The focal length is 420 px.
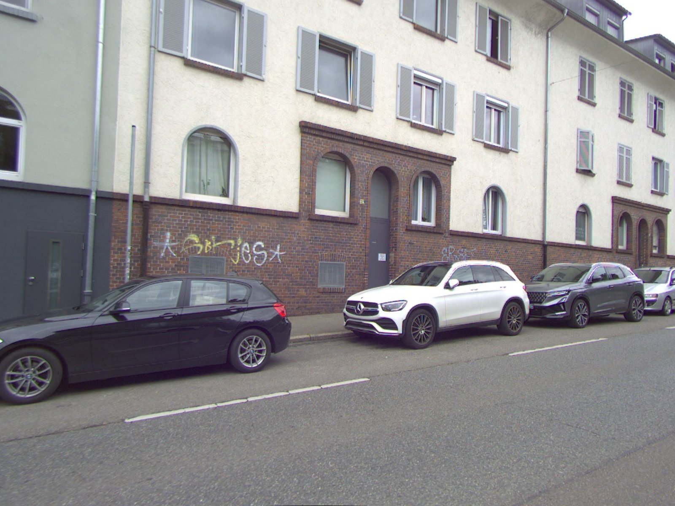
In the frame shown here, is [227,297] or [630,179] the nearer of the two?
[227,297]

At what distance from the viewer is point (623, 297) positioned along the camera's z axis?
38.9 feet

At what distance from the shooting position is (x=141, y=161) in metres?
9.11

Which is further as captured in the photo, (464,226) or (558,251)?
(558,251)

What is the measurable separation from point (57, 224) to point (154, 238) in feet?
6.09

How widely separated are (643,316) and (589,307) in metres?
2.59

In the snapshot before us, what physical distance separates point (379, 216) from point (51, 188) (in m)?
8.66

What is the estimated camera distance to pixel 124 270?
338 inches

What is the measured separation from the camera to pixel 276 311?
6324 mm

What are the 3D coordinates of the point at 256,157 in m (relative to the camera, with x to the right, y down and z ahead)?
(-2.09, -2.35, 10.59)

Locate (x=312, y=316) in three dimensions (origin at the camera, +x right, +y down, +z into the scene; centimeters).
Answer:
(-65, 158, 1071)

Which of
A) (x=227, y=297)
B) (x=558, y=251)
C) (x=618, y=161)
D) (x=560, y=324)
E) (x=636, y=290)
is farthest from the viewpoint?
(x=618, y=161)

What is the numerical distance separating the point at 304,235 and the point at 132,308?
17.8 feet

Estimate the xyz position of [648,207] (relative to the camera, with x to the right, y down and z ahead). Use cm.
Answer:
(1626, -230, 2248)

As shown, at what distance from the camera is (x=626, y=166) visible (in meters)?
21.3

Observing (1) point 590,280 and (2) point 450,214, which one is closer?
(1) point 590,280

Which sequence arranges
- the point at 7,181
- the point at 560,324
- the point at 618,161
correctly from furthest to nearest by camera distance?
the point at 618,161, the point at 560,324, the point at 7,181

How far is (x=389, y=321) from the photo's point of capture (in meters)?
7.66

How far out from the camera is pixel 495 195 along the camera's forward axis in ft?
53.1

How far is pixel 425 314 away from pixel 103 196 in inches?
277

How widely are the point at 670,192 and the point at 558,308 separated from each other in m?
19.5

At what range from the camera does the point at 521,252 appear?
16517 mm

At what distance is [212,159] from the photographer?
415 inches
